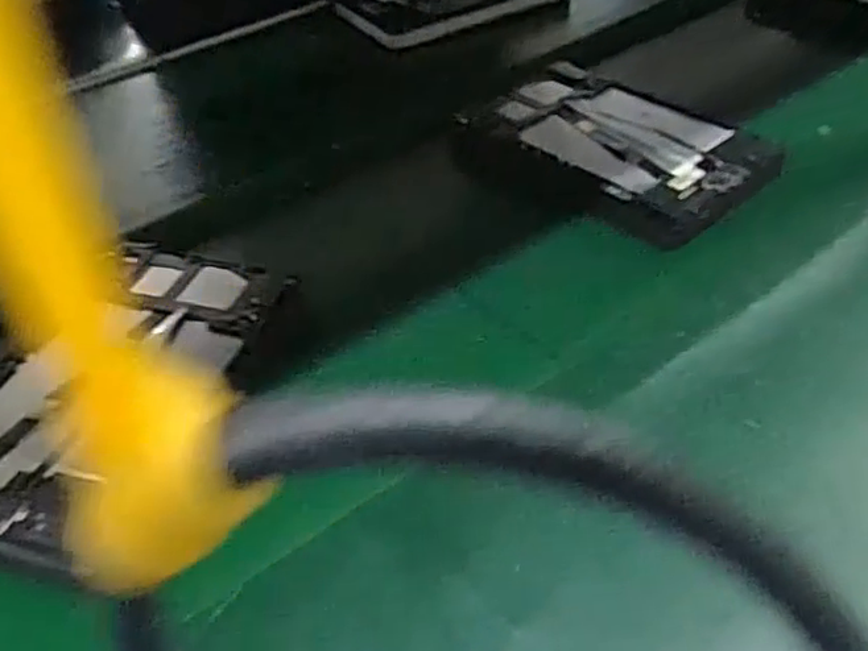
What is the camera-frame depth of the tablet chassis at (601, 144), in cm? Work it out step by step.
Edges: (470, 108), (731, 208)
Actual size across the line of sight ≈ 23.2 cm
Apparent size = √((731 - 470)² + (208 - 108)²) = 280 px
Focal length ≈ 840 px
Distance from the camera = focal length × actual size / apparent size = 840 × 23.2 / 280 = 69.6 cm
